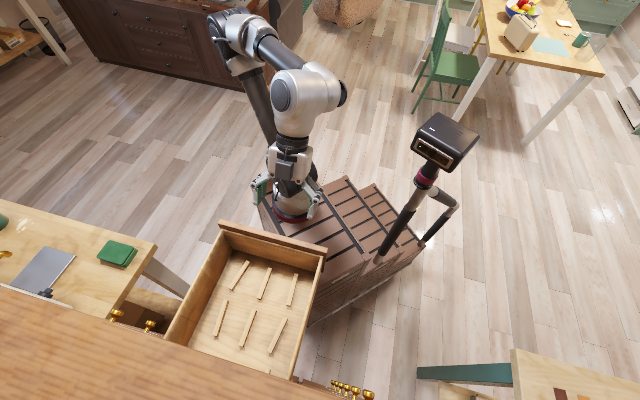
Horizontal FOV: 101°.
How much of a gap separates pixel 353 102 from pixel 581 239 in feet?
7.295

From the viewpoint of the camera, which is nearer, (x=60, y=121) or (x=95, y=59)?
(x=60, y=121)

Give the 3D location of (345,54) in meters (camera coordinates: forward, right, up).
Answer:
(3.266, 0.312, 1.778)

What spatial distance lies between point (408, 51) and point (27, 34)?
4098 millimetres

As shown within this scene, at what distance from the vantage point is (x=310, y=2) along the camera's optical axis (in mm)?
3988

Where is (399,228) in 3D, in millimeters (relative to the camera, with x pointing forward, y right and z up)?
(880, 262, -94)

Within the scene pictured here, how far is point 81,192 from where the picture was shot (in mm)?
2030

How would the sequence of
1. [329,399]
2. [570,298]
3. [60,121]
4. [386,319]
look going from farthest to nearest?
[60,121] → [570,298] → [386,319] → [329,399]

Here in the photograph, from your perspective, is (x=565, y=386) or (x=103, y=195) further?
(x=103, y=195)

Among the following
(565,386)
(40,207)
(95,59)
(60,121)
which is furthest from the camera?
(95,59)

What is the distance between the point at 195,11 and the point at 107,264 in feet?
7.200

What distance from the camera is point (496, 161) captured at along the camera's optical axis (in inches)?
95.21

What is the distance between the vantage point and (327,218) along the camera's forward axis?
104.4 centimetres

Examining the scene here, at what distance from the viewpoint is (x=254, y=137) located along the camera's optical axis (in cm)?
243.2

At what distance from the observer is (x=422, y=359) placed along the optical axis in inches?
60.67

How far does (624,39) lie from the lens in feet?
12.267

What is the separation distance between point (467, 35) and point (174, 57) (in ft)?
9.650

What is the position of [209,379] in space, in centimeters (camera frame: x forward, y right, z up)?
(38.4, -15.9, -25.8)

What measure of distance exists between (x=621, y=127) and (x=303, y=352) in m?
3.811

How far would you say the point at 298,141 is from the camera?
0.500 metres

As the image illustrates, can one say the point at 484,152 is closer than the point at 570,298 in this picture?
No

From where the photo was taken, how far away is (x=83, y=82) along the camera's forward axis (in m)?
2.734

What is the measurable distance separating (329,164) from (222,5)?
150.7 centimetres
